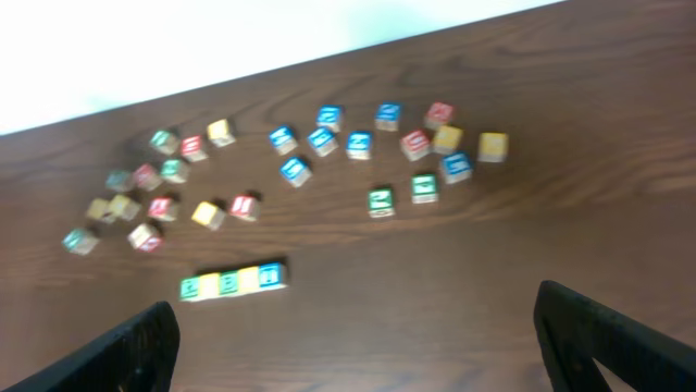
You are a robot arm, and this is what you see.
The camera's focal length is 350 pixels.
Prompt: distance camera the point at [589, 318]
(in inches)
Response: Roughly 2.9 inches.

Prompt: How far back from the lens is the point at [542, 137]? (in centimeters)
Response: Roughly 51.3 centimeters.

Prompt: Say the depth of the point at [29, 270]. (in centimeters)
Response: Roughly 61.4 centimeters.

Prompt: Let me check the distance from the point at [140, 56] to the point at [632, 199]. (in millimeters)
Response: Roughly 789 millimeters.

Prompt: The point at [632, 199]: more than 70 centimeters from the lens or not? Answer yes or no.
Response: No.

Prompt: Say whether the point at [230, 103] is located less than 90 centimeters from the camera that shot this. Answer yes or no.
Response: Yes.

